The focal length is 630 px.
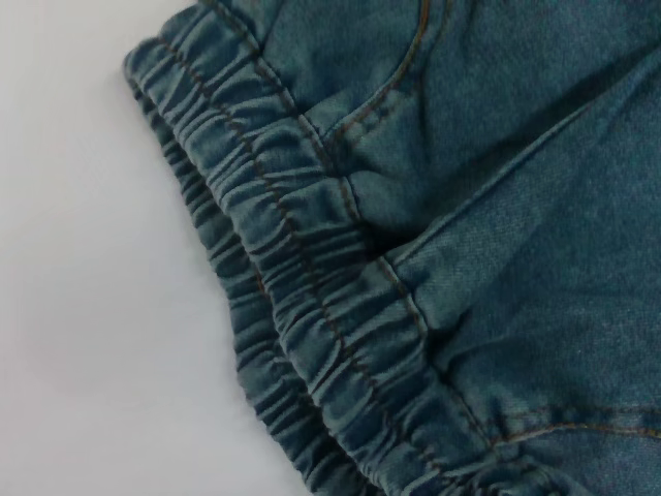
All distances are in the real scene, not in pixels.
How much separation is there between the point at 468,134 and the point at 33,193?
0.157 meters

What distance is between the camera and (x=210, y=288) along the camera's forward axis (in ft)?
0.732

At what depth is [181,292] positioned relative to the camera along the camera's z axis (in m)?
0.224

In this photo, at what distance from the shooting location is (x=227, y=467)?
0.219m

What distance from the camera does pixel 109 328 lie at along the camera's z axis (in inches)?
8.91

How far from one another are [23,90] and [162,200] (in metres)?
0.070

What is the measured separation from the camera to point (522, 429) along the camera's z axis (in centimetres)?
19.8

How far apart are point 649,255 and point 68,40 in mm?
217

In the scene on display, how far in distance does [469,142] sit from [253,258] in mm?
79

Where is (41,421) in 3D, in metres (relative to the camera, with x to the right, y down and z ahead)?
(-0.100, 0.061, 0.226)

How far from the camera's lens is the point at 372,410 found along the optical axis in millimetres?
196

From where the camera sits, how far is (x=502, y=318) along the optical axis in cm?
20.1

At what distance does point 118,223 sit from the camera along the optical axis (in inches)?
9.01

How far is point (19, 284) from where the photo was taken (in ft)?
0.757

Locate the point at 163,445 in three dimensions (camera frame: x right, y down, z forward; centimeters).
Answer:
(-5.6, 6.8, 22.1)

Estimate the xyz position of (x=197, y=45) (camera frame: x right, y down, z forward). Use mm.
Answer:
(-42, -68, 211)

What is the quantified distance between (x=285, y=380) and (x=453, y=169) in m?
0.089

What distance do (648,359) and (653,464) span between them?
0.109 ft
